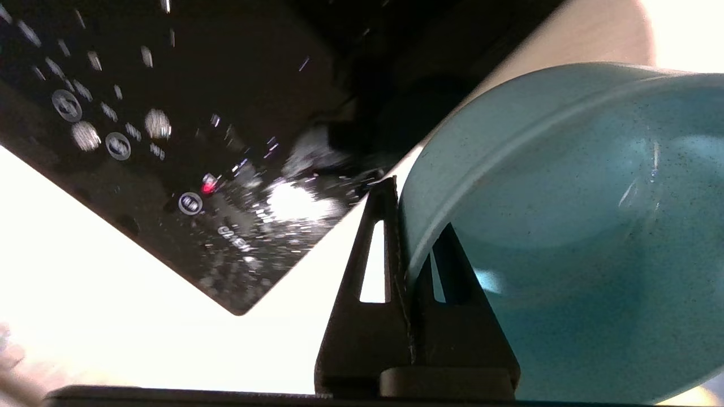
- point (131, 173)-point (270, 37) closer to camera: point (270, 37)
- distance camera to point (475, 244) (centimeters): 16.3
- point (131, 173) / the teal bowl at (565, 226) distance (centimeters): 21.5
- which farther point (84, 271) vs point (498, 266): point (84, 271)
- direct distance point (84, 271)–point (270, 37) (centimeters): 18.1
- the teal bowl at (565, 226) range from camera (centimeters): 15.9
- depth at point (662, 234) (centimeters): 14.7
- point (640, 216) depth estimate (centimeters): 15.0
